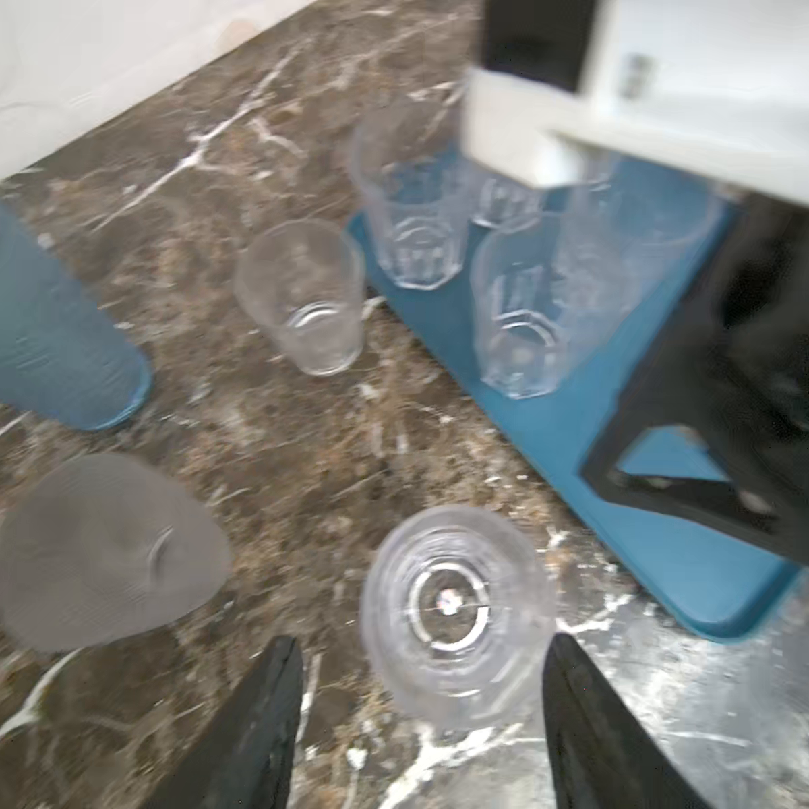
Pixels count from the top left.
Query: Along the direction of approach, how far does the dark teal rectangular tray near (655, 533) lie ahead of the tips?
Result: roughly 15.9 cm
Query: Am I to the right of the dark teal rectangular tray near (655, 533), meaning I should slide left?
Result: nope
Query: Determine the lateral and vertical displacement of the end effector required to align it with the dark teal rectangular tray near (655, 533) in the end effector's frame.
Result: right 14.9 cm, down 11.2 cm
